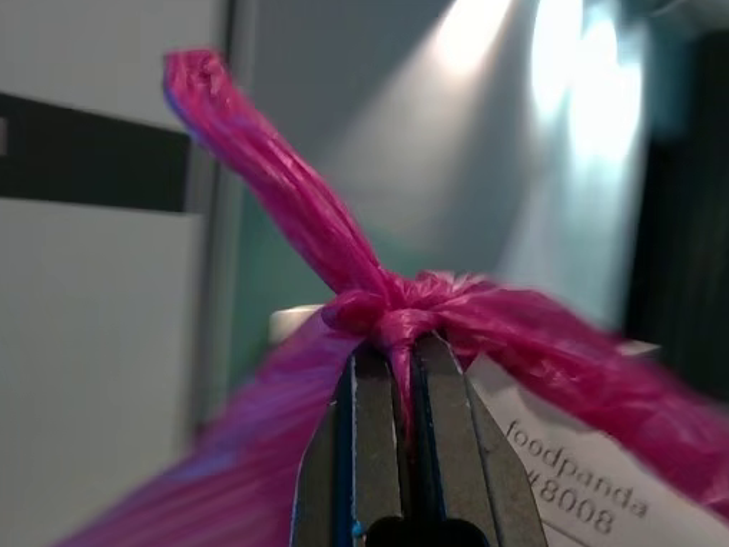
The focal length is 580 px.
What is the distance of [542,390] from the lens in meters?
0.117

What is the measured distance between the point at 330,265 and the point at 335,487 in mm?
50

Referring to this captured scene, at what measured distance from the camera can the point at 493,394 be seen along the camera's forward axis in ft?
0.376

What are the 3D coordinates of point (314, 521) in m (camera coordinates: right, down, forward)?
(-0.006, 0.029, 0.067)

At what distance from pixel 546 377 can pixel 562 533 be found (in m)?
0.029

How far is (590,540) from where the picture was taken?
10.6 cm

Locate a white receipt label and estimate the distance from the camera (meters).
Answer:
[605, 511], 0.108 meters

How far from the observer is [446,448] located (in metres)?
0.074

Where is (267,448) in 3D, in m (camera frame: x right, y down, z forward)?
(-0.019, 0.035, 0.115)

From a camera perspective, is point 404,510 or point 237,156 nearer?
point 404,510

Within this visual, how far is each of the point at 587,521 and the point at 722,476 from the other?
0.115 ft

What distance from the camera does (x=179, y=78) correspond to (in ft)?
0.401

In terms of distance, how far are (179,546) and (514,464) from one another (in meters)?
0.070

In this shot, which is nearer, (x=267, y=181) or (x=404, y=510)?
(x=404, y=510)

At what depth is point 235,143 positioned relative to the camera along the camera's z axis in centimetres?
11.6

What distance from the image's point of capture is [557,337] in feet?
0.407

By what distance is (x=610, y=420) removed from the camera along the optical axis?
0.387ft
